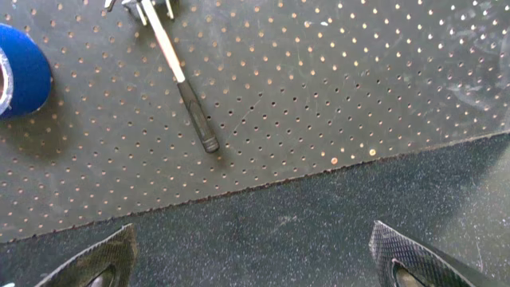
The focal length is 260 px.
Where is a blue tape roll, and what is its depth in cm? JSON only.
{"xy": [24, 63], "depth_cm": 24.0}
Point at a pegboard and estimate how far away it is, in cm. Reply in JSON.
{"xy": [344, 83], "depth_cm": 30.3}
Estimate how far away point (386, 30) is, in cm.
28.8
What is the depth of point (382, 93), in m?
0.312
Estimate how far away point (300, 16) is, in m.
0.275
